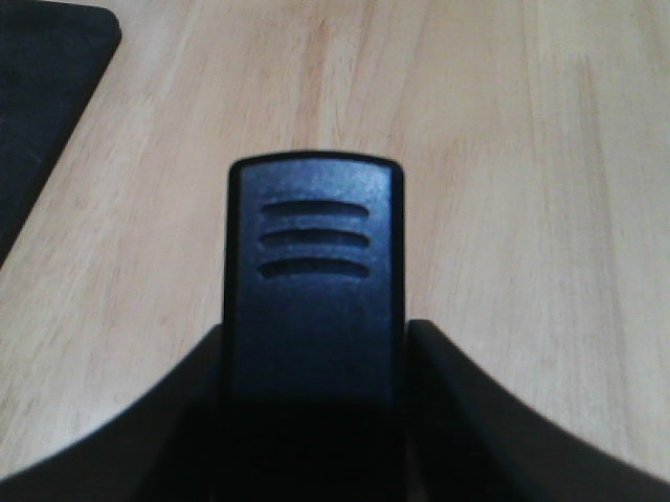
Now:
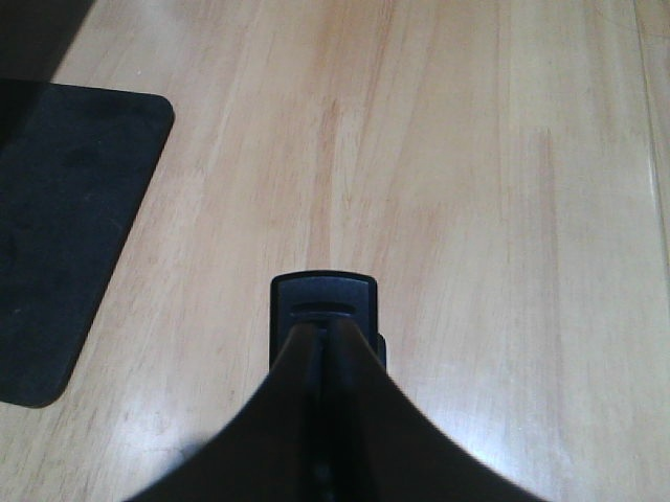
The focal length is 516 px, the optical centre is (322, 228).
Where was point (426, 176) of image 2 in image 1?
[438, 108]
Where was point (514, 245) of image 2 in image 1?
[553, 190]
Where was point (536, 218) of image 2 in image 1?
[579, 158]
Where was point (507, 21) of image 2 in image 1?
out of view
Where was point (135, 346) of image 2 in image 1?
[49, 314]
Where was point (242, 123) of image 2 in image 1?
[206, 44]
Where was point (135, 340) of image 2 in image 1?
[49, 305]
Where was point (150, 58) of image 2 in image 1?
out of view
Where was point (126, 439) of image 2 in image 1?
[27, 439]
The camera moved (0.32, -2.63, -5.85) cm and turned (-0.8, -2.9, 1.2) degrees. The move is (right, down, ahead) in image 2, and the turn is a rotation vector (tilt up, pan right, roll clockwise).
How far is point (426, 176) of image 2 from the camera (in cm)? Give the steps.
Match in image 1: (438, 108)
Lens distortion: small
Corrected for the turn = (438, 108) rotated by (0.8, 2.9, -1.2) degrees = (464, 96)
Parallax in y = 96 - 176 = -80 px
Pixels from centre = 96 - 228 = -132 px
Depth = (focal length * move down - pixels from centre * move ahead) / parallax = (516 * (-2.63) - (-132) * (-5.85)) / (-80) = (-1357.08 - 772.2) / (-80) = -2129.28 / (-80) = 26.6 cm
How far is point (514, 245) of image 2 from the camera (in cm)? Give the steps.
Match in image 1: (553, 190)
Lens distortion: small
Corrected for the turn = (553, 190) rotated by (0.8, 2.9, -1.2) degrees = (584, 176)
Parallax in x = 584 - 514 = 70 px
Pixels from centre = 584 - 322 = 262 px
Depth = (focal length * move right - pixels from centre * move ahead) / parallax = (516 * 0.32 - 262 * (-5.85)) / 70 = (165.12 - (-1532.7)) / 70 = 1697.82 / 70 = 24.3 cm
